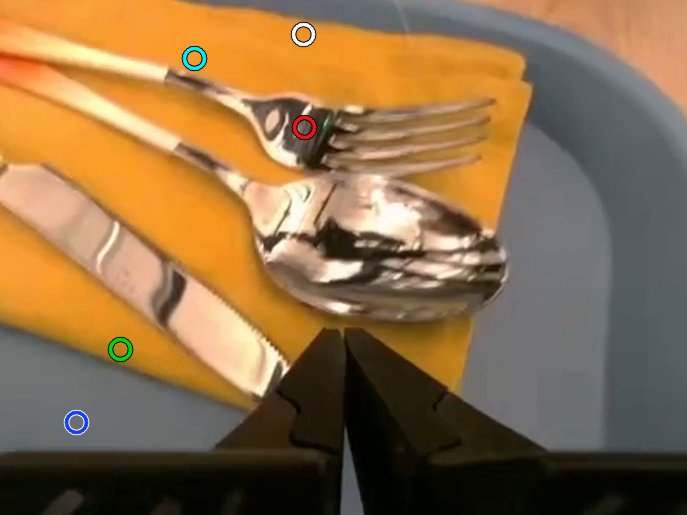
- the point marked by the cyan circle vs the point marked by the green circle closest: the point marked by the green circle
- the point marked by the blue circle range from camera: 11.3 cm
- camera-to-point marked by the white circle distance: 15.8 cm
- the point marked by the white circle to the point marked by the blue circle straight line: 12.9 cm
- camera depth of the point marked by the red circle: 13.9 cm
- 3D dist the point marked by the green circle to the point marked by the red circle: 7.6 cm
